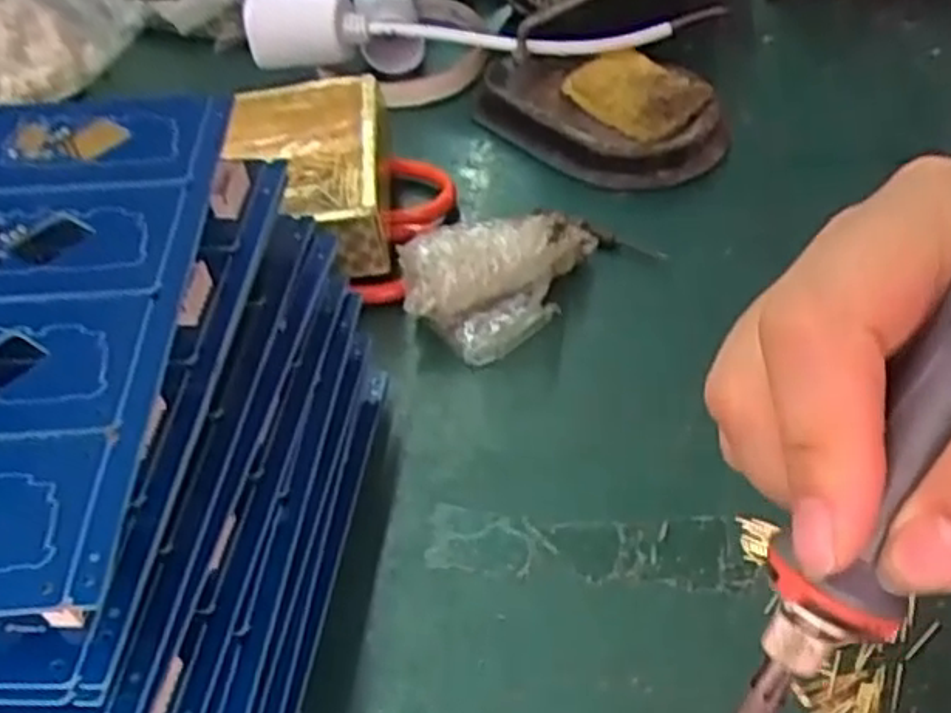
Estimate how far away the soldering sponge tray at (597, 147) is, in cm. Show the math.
Edges: (477, 97), (727, 153)
Real size ≈ 10.7 cm
Apparent size = √((727 - 477)² + (153 - 97)²) = 256 px
Focal length ≈ 940 px
Depth = focal length · real size / apparent size = 940 · 10.7 / 256 = 39.3 cm
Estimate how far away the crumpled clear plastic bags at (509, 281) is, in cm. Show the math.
Edges: (398, 251), (595, 251)
Real size ≈ 6.9 cm
Apparent size = 595 - 398 = 197 px
Depth = focal length · real size / apparent size = 940 · 6.9 / 197 = 32.9 cm
